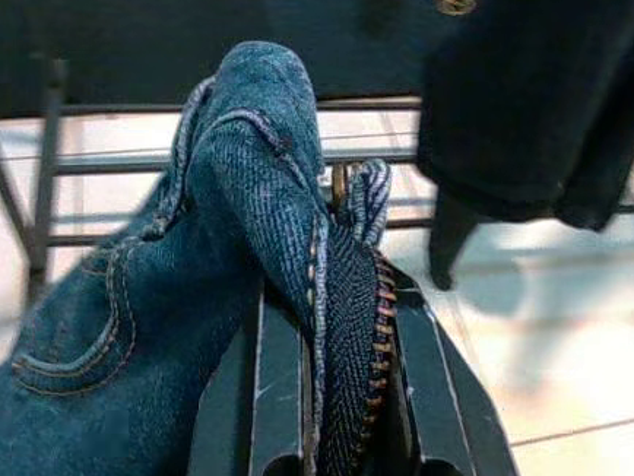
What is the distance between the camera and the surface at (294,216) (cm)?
Around 9 centimeters.
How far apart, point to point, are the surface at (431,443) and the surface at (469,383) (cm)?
Around 1 centimeter.
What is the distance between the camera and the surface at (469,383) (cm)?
Around 8 centimeters.
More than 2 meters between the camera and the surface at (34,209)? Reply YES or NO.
NO.
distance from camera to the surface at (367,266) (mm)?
Around 85 millimeters.
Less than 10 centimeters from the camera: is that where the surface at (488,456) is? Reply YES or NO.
YES.
